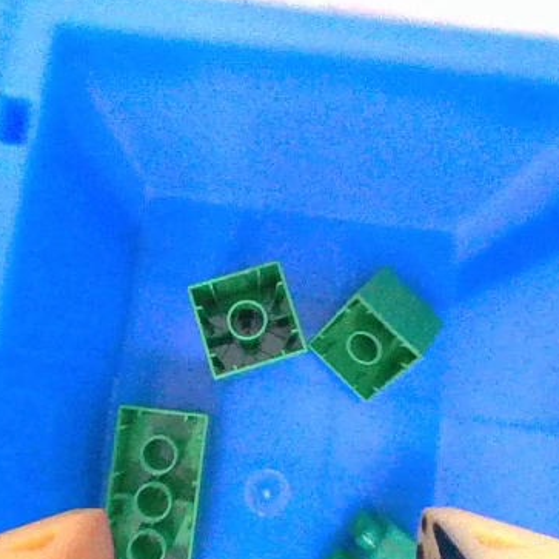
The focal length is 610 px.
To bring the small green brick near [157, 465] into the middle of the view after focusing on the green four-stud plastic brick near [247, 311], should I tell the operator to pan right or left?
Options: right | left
left
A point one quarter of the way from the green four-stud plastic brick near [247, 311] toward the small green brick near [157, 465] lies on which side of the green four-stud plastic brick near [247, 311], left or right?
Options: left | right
left
